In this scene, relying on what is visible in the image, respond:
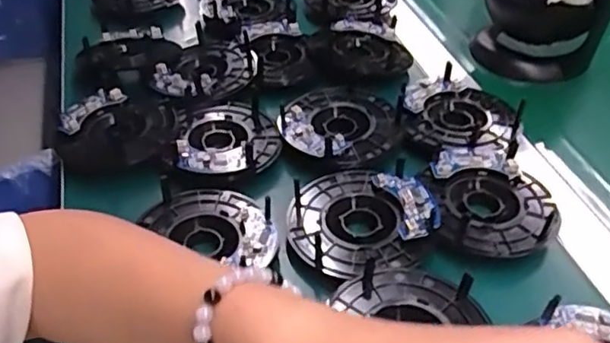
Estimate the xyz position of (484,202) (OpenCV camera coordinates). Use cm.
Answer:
(12.7, 2.3, 44.7)

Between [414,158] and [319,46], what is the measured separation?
163mm

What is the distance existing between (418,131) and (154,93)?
0.775 ft

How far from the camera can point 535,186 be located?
0.464m

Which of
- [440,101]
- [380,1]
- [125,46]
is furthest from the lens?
[380,1]

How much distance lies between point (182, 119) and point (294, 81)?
0.372ft

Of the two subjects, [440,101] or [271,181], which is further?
[440,101]

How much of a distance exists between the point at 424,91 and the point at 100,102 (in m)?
0.282

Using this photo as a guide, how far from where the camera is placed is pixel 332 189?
456 mm

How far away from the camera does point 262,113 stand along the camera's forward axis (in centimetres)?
52.5

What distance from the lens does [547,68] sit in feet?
2.025

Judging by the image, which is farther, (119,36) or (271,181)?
(119,36)

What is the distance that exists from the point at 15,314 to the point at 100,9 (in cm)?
53.2

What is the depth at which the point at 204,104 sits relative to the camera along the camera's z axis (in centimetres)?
53.2

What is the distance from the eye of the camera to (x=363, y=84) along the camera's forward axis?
55.3 centimetres

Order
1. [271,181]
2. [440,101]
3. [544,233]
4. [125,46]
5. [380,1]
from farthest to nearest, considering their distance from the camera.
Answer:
1. [380,1]
2. [125,46]
3. [440,101]
4. [271,181]
5. [544,233]

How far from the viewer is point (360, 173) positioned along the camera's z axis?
473mm

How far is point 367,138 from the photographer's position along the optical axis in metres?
0.499

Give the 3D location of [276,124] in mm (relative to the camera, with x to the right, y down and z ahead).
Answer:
(-25, -40, 516)

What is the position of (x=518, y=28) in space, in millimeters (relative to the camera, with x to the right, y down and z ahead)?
(202, -136, 610)

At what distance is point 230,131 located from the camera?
50.7cm

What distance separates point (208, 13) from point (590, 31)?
1.213 feet

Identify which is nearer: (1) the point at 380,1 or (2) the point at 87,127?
(2) the point at 87,127
